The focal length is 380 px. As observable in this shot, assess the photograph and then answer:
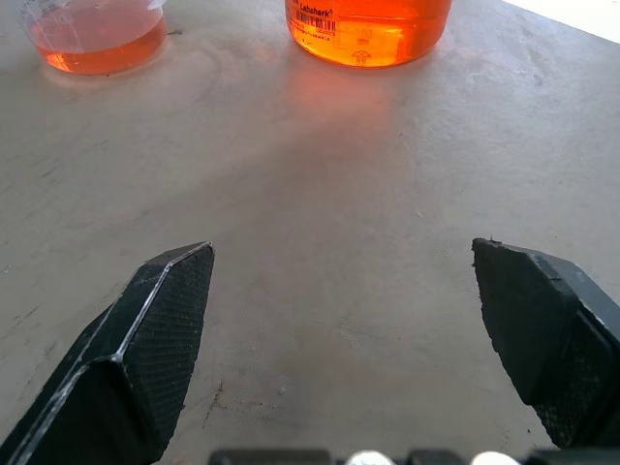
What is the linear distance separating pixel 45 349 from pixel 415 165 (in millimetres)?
144

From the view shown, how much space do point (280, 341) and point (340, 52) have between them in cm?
14.3

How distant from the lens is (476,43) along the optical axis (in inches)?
8.08

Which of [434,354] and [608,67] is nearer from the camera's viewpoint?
[434,354]

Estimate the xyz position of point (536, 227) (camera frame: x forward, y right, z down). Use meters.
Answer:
(0.135, 0.082, -0.002)

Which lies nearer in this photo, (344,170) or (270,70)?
(344,170)

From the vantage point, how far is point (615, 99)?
0.174 metres

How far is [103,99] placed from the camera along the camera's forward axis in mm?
186

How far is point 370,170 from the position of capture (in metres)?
0.153

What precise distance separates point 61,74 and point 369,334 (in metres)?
0.205

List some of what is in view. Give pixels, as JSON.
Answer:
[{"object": "small cup", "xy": [95, 34]}]

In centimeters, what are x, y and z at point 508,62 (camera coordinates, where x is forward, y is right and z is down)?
(19.4, 10.4, -8.8)

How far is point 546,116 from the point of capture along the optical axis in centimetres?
16.9

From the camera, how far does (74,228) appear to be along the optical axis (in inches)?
5.46

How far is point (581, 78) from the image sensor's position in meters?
0.183

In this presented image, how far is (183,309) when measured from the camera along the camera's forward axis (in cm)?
7.9

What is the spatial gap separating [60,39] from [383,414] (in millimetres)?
214

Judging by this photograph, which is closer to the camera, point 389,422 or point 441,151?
point 389,422
